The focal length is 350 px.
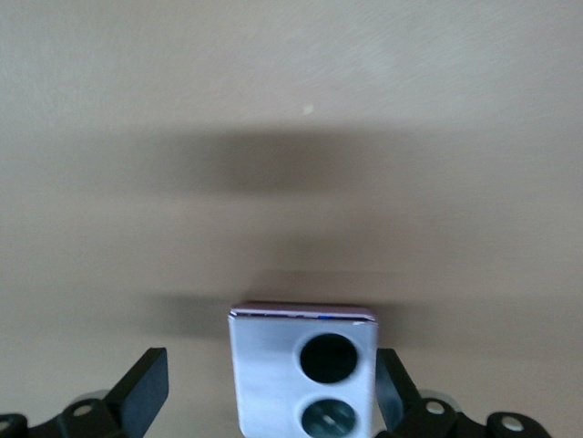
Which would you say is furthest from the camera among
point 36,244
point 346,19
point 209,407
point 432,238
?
point 209,407

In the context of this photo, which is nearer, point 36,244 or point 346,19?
point 346,19

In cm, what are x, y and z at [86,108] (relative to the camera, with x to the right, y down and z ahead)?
(-9.8, -5.4, 16.5)

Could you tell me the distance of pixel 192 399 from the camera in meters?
0.21

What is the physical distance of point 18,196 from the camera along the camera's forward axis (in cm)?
18.3

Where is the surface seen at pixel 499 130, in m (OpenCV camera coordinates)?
(0.088, -0.040, 0.150)

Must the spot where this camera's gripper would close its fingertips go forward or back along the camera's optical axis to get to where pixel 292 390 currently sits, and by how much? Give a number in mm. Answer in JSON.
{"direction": "forward", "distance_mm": 22}

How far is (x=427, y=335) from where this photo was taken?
0.604 feet

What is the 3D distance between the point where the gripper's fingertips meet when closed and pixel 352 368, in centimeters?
4.3

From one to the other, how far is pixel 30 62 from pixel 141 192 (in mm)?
75

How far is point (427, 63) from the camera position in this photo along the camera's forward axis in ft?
0.47

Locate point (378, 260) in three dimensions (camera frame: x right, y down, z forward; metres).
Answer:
(0.041, 0.018, 0.174)

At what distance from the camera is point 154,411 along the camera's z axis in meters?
0.14

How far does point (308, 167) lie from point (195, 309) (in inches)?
3.94

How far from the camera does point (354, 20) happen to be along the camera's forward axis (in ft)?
0.47

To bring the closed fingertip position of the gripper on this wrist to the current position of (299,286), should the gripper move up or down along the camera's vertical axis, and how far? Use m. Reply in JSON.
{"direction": "up", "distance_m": 0.030}

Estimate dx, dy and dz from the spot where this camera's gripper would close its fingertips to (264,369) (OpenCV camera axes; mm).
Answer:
(-5, 14, 19)

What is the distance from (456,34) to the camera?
5.53 inches

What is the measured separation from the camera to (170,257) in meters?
0.18

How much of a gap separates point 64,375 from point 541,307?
274 mm

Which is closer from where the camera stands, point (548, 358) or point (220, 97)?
point (220, 97)

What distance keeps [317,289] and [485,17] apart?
0.456 feet

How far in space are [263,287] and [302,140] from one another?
7.8cm

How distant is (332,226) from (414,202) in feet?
0.13

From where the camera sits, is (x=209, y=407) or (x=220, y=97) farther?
(x=209, y=407)

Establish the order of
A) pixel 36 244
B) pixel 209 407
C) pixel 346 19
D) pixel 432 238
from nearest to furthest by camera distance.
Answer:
pixel 346 19, pixel 432 238, pixel 36 244, pixel 209 407

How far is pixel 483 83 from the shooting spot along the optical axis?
0.14m
